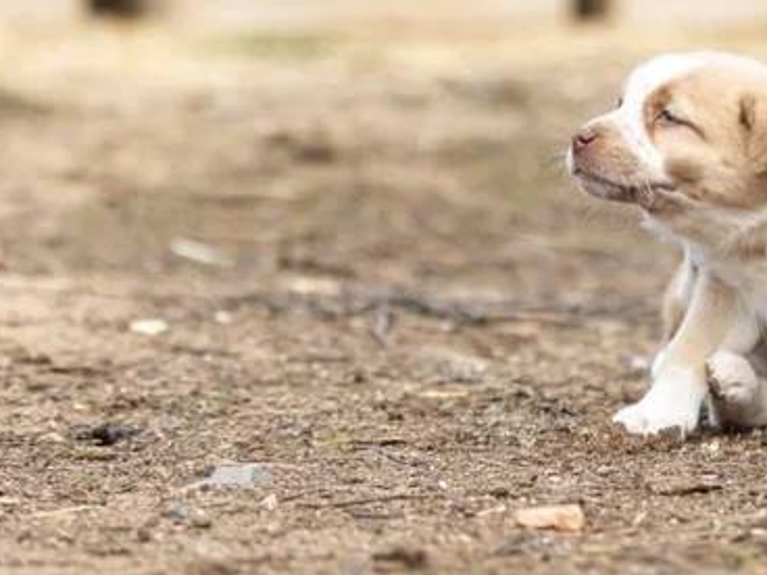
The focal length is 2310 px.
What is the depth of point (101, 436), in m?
4.840
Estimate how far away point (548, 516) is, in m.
3.858
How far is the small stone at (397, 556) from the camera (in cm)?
362.3
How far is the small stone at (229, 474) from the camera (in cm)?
433.6
